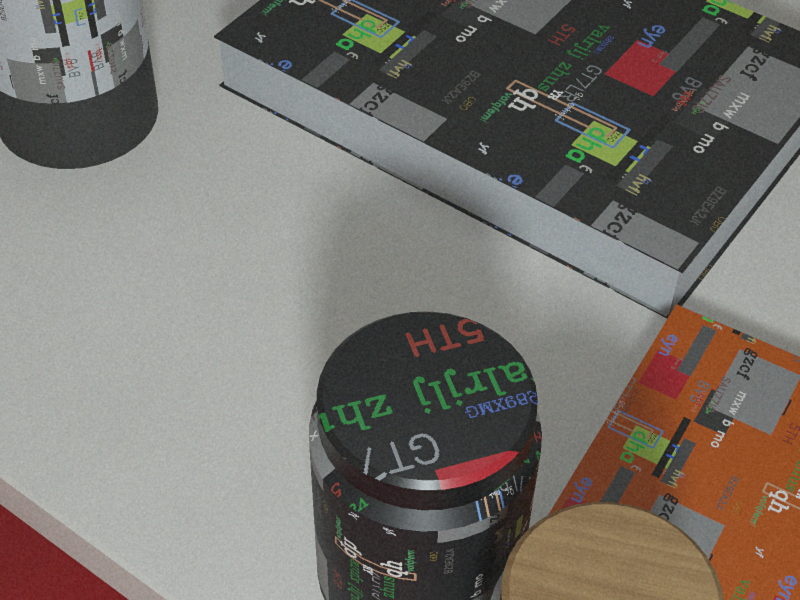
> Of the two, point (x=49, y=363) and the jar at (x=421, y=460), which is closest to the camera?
the jar at (x=421, y=460)
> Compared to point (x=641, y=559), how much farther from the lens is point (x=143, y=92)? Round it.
~26 cm
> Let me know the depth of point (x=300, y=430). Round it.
~55 cm
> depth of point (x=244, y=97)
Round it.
~68 cm
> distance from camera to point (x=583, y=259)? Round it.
~60 cm
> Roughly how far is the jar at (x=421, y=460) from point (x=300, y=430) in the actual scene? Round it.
~15 cm
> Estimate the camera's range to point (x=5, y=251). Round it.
~61 cm
